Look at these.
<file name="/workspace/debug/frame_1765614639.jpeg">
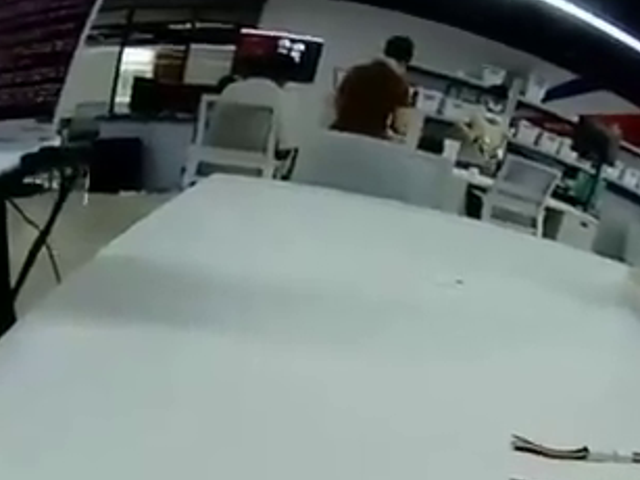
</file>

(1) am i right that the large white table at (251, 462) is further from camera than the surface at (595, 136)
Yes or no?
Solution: no
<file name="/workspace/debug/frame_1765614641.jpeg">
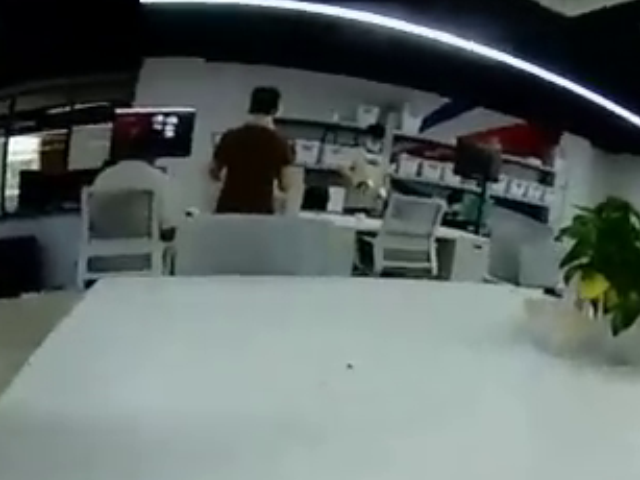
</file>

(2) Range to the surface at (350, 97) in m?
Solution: 6.03
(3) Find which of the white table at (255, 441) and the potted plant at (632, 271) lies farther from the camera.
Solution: potted plant
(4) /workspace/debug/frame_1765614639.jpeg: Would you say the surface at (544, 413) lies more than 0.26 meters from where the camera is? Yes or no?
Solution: yes
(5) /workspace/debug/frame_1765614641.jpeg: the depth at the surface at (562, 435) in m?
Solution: 0.44
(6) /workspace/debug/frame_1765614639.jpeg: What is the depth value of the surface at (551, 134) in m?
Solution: 5.41
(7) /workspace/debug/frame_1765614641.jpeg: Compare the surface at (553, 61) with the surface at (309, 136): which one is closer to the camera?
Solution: surface at (553, 61)
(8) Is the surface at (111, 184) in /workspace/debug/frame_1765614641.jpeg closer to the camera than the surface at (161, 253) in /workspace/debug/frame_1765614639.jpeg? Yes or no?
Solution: no
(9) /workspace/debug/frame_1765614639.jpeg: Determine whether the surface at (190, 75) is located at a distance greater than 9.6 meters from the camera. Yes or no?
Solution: no
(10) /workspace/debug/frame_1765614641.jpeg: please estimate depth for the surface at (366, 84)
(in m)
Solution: 6.07
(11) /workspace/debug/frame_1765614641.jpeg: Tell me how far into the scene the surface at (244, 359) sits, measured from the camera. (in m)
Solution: 0.62
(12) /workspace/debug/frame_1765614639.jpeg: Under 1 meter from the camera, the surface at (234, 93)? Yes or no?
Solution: no
